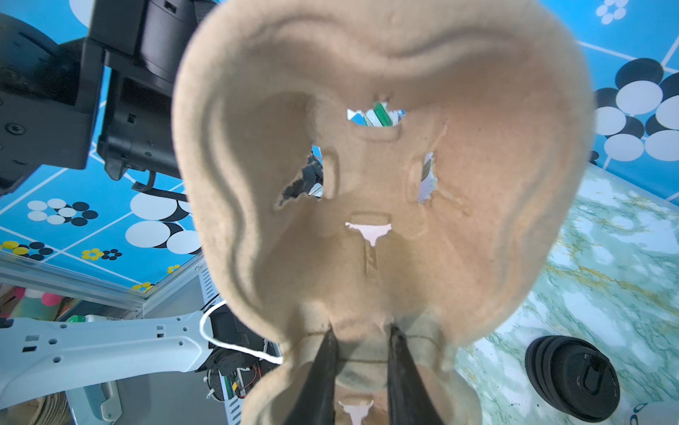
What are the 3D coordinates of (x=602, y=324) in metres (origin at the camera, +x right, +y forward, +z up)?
(0.373, 0.363, -0.172)

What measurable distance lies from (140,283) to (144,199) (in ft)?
0.791

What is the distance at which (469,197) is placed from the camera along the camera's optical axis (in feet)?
0.274

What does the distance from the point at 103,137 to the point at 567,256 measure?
2.012 ft

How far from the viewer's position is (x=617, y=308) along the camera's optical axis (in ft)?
1.205

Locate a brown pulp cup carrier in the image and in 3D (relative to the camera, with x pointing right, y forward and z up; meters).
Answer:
(382, 183), at (0.011, 0.109, 0.009)

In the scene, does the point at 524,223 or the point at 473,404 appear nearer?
the point at 524,223

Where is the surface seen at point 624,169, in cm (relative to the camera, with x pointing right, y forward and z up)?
(52.9, 47.0, 6.8)

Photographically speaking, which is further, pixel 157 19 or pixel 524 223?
pixel 157 19

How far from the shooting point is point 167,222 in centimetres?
55.7

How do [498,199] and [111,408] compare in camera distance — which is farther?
[111,408]

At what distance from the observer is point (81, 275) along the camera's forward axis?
516mm

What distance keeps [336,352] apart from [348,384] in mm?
22

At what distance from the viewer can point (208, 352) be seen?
0.352m

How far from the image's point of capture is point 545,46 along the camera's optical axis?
1.94 inches

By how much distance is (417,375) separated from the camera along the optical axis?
70mm

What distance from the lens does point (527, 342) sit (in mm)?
377

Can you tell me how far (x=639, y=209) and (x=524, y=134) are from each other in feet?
1.945
